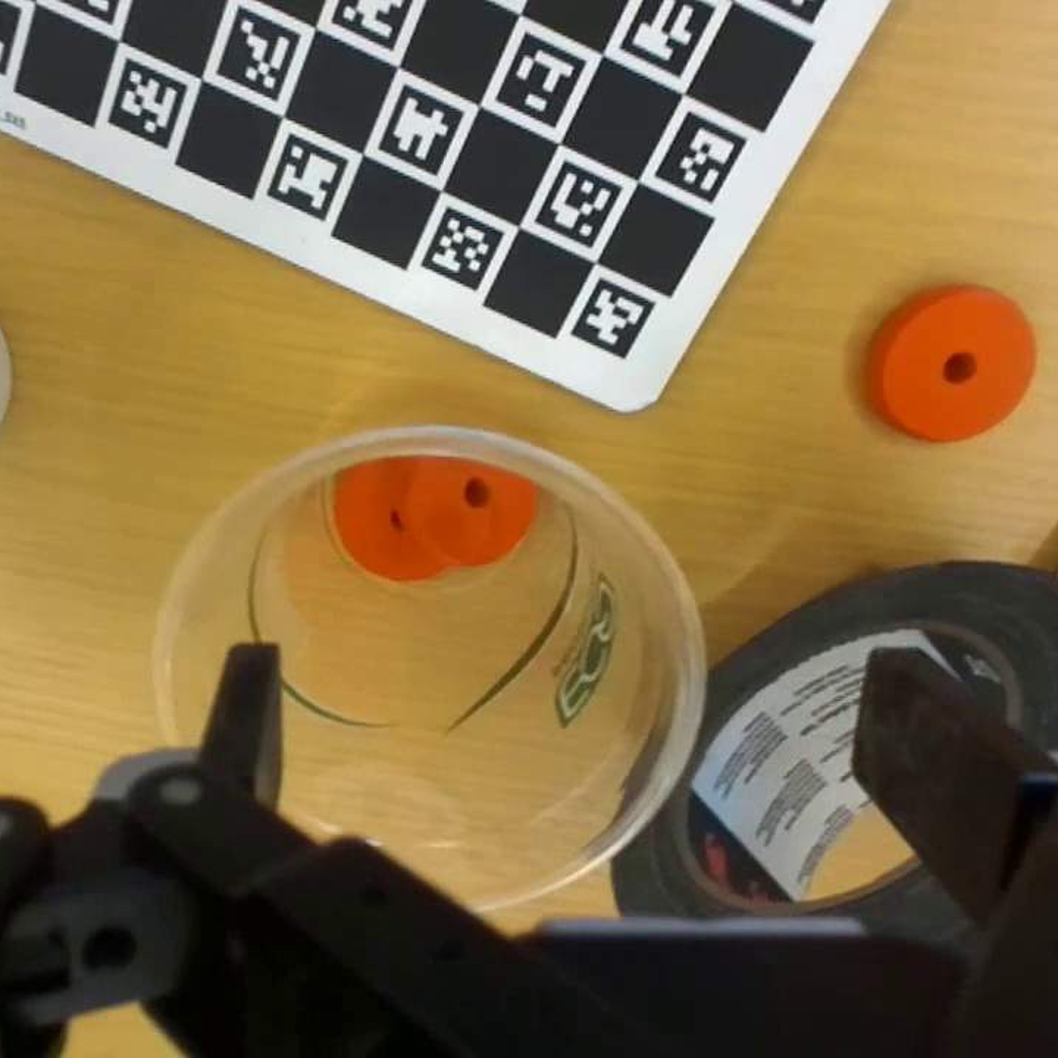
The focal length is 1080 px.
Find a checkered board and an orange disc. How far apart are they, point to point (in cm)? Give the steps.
Checkered board: at (513, 159), depth ≈ 24.7 cm
Orange disc: at (949, 350), depth ≈ 25.7 cm
Offset across the image ≈ 11.3 cm
Depth offset = 25.7 - 24.7 = 1.0 cm
Straight-line distance = √(offset across the image² + depth offset²) = √(11.3² + 1.0²) = 11.3 cm
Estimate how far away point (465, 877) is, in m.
0.204
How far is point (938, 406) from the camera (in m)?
0.262
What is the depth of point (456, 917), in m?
0.088
